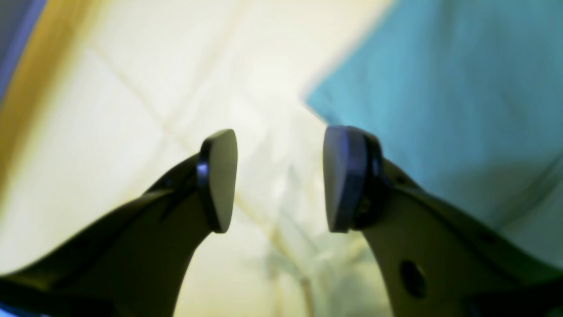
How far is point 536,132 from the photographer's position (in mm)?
160

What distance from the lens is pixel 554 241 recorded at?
159 mm

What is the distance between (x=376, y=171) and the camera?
8.2 cm

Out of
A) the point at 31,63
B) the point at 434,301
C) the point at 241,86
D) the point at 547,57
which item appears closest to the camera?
the point at 434,301

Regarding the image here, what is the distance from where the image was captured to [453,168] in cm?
17.8

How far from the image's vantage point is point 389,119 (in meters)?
0.19

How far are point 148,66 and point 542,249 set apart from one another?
0.40 meters

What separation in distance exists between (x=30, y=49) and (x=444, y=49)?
0.58m

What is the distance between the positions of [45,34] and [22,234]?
0.31 metres

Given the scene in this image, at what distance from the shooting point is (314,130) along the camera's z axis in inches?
8.42

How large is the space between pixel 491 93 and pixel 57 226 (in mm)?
509

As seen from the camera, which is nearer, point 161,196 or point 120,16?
point 161,196

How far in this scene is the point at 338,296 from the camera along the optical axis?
0.675ft

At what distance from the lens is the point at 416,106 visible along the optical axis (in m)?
0.18

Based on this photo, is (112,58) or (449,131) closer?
(449,131)

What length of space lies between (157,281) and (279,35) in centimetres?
22.0

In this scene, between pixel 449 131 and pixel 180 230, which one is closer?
pixel 180 230

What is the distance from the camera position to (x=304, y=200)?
217mm

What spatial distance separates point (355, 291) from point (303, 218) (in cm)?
7.4

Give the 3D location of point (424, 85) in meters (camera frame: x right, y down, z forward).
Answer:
(0.106, -0.058, 0.183)

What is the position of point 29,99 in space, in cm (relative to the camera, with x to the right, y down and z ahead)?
(-40.4, -9.7, 36.8)

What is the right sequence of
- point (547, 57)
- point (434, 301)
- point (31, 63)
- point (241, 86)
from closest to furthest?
point (434, 301)
point (547, 57)
point (241, 86)
point (31, 63)

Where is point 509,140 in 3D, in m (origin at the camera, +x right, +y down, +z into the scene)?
(0.157, -0.015, 0.165)
